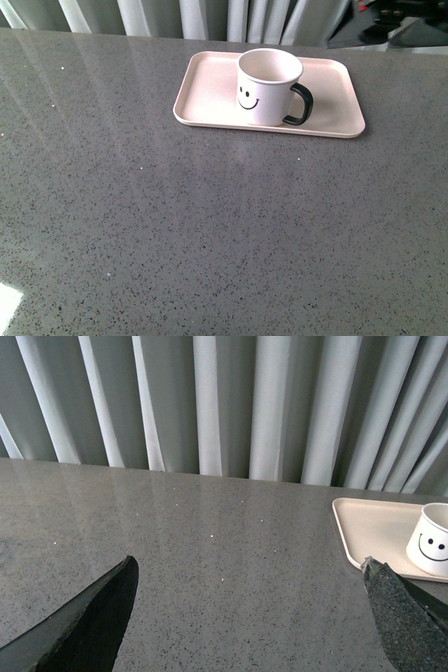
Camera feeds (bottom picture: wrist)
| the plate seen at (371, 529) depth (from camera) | 53.4 centimeters |
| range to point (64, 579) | 41.6 centimeters |
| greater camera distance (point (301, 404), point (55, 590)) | point (301, 404) |
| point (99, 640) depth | 7.5 centimeters |
